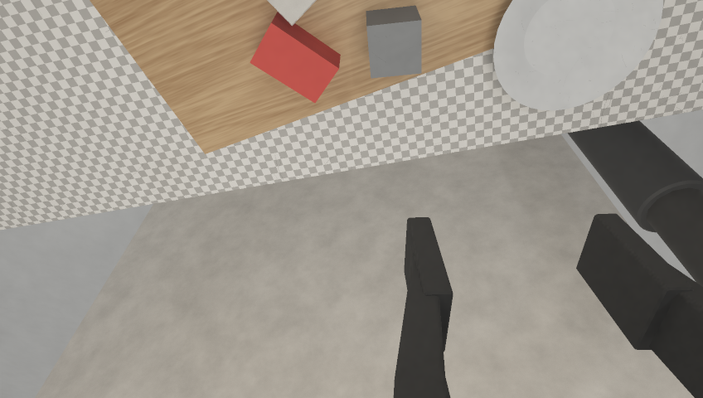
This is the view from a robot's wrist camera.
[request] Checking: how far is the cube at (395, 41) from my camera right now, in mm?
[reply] 363 millimeters
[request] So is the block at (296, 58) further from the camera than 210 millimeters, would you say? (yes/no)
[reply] yes
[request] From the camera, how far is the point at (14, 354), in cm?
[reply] 216.6 centimeters
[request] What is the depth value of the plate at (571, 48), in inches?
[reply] 16.1 inches
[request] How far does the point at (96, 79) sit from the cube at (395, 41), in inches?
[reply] 13.0 inches
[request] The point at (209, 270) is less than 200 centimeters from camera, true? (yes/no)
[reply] yes
